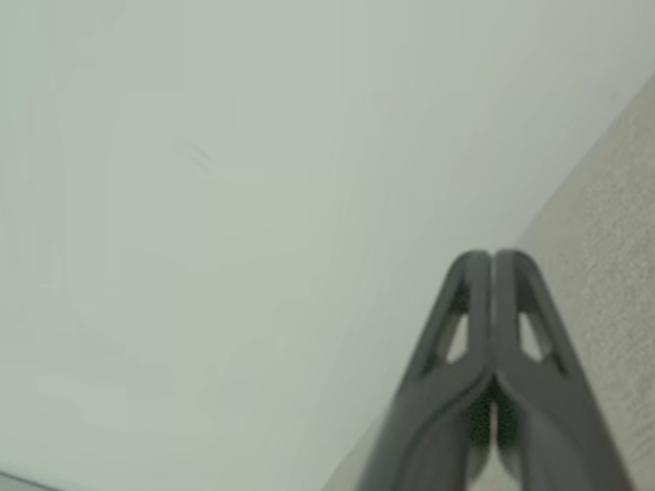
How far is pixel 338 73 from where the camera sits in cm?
67.2

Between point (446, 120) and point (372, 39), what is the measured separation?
103 mm

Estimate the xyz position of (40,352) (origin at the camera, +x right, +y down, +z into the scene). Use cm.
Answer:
(-36.9, 14.0, 102.0)

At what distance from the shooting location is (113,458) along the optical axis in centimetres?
114.3

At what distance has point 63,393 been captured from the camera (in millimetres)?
1068

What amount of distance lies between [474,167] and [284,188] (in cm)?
20.6

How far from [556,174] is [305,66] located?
0.870 feet

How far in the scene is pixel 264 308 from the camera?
879mm

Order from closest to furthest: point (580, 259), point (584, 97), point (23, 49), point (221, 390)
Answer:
point (580, 259)
point (584, 97)
point (23, 49)
point (221, 390)

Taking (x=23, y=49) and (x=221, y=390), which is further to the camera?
(x=221, y=390)

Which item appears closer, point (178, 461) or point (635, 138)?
point (635, 138)

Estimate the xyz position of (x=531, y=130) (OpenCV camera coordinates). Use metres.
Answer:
(0.196, -0.113, 0.650)

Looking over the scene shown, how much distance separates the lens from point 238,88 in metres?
0.712

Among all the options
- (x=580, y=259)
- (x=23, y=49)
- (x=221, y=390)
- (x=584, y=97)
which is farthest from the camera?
(x=221, y=390)

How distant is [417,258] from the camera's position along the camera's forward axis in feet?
2.541

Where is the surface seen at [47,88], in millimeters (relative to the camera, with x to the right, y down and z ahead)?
(-275, -159, 771)

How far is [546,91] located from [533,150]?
0.062m

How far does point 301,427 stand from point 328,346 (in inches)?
6.87

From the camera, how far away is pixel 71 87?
763 millimetres

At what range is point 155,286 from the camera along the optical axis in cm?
90.1

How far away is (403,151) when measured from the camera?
70.1cm

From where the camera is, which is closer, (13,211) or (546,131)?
(546,131)

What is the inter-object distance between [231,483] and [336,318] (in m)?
0.415
